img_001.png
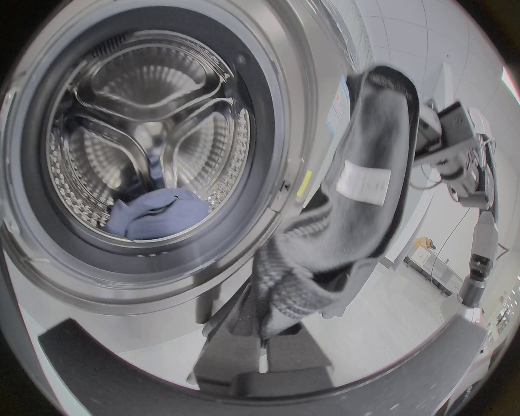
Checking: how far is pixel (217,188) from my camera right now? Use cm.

45.9

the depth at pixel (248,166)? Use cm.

23.9

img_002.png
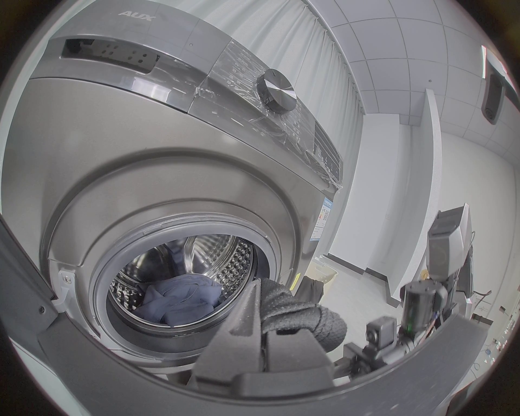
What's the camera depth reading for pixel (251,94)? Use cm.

12.6

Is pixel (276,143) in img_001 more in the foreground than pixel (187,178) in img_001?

Yes.

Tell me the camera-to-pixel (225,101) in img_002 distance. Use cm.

11.6

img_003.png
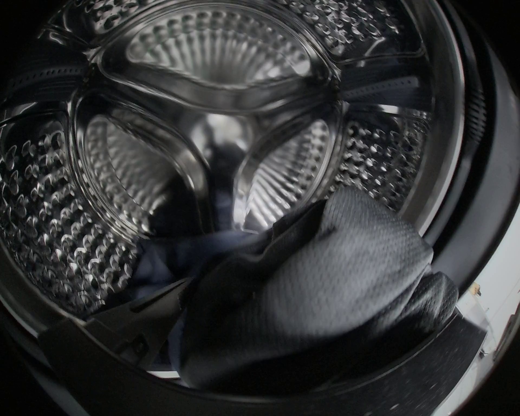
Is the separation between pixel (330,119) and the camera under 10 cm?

No.

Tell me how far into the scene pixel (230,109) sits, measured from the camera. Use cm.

15.6

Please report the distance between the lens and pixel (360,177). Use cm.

24.1

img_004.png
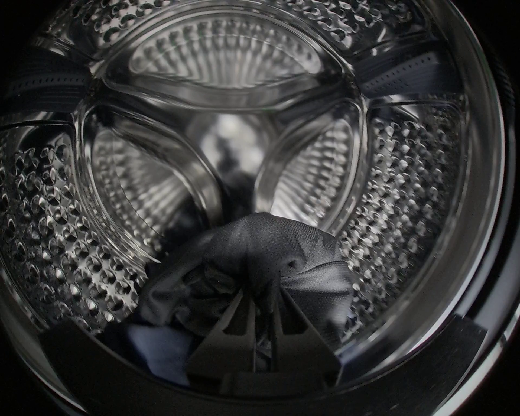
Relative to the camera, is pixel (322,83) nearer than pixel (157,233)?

Yes.

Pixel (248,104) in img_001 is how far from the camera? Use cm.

17.3

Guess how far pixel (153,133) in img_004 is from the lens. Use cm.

13.1

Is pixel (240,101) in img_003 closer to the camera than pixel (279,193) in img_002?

Yes.

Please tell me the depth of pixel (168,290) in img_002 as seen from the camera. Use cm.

32.1

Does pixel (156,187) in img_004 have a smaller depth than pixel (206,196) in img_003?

Yes.

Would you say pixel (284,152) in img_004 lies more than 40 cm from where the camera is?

No.

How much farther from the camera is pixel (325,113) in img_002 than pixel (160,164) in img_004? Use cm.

97.8

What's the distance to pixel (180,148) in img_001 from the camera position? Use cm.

34.7

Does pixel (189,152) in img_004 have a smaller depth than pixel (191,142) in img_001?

Yes.

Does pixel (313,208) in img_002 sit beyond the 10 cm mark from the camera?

Yes.

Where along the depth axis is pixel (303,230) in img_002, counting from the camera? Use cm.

28.7

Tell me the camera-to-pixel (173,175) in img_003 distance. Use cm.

18.6

